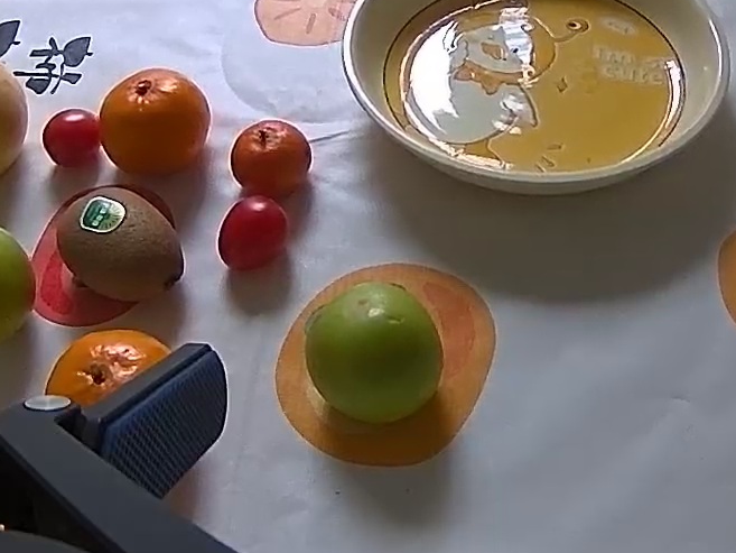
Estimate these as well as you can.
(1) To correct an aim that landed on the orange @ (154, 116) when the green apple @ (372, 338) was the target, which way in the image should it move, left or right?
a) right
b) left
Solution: a) right
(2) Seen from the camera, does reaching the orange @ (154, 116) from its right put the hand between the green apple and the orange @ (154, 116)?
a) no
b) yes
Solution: b) yes
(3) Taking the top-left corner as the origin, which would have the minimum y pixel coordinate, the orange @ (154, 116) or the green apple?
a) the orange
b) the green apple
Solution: a) the orange
